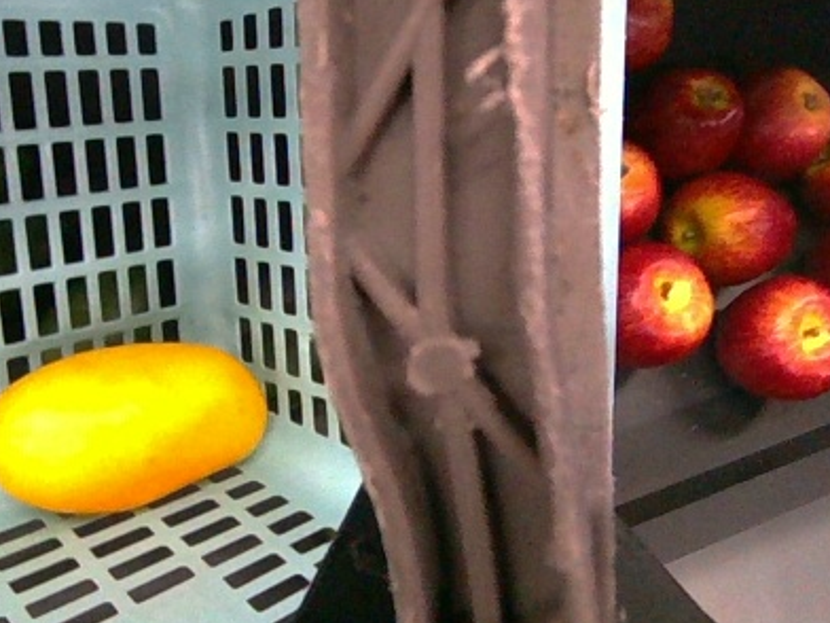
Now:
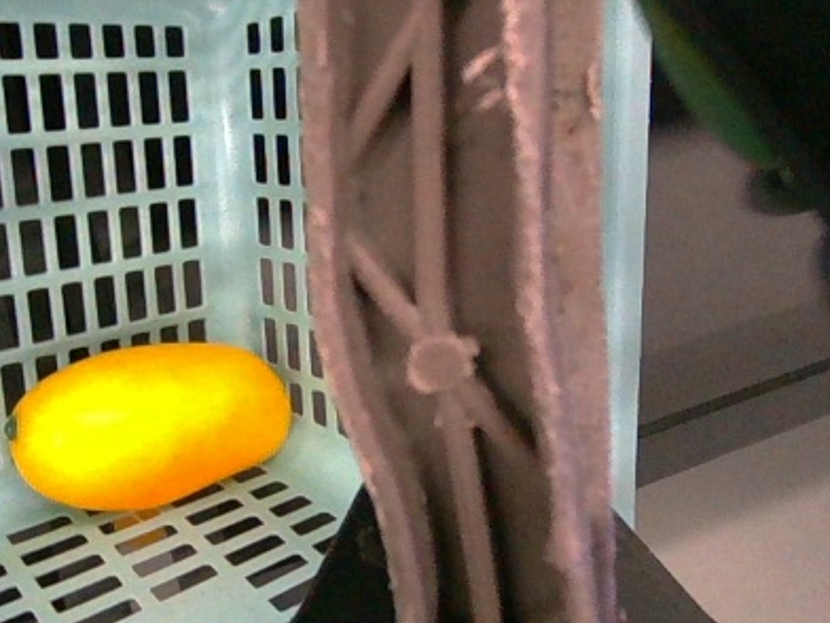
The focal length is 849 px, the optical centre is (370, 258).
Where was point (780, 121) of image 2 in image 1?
moved
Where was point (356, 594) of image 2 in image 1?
on the gripper
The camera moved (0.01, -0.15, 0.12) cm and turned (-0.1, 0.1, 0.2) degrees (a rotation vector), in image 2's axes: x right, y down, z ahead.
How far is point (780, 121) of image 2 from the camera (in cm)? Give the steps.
In image 1: it moved, so can't triangulate
Estimated depth ~ 13.5 cm
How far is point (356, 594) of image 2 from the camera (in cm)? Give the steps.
In image 1: it moves with the camera, so can't triangulate
Estimated depth ~ 7.2 cm
